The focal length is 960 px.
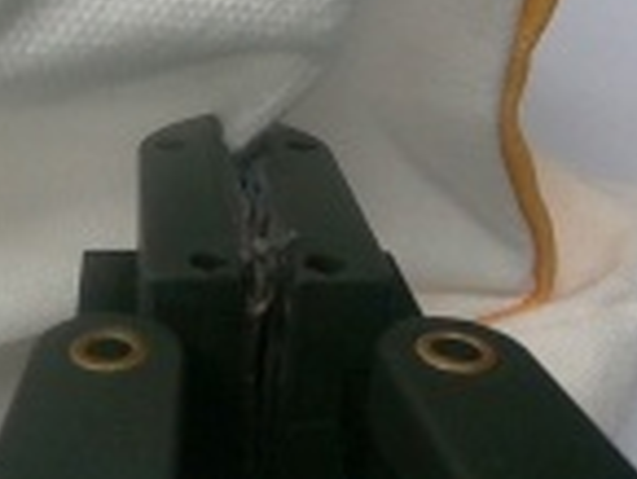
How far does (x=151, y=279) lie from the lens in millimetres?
76

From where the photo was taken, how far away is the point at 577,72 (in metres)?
0.290

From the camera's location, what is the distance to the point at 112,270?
87 millimetres

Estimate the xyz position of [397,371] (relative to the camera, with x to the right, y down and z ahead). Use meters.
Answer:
(0.005, 0.009, 0.073)

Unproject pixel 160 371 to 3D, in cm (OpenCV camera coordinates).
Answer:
(-1.2, 0.9, 6.9)

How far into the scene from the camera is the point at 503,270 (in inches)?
7.95

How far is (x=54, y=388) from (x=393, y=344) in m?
0.026

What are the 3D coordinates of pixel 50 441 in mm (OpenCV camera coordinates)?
(-17, 13, 61)

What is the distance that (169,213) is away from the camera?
0.086 metres

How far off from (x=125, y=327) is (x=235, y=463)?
0.018 m

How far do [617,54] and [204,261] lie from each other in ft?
0.779

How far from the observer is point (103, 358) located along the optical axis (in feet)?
0.235

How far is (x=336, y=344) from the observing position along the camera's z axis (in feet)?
0.264

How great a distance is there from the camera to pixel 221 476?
0.273 feet

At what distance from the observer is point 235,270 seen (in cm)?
7.9
